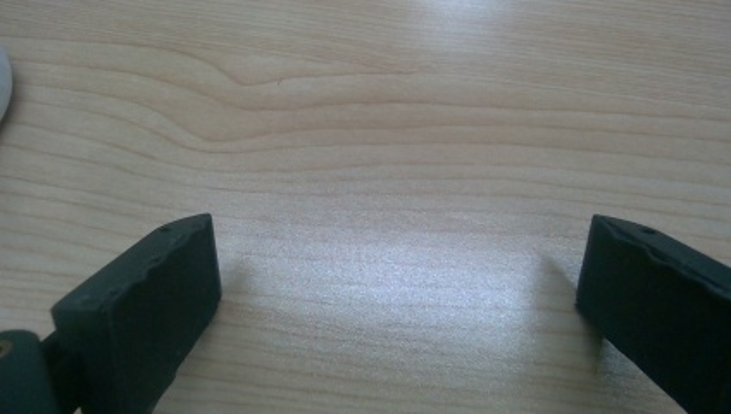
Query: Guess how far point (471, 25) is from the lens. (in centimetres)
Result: 14.4 cm.
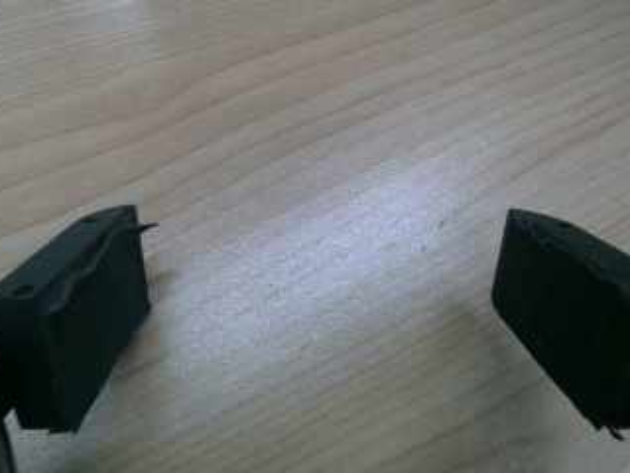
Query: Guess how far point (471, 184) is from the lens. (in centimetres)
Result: 12.8 cm.
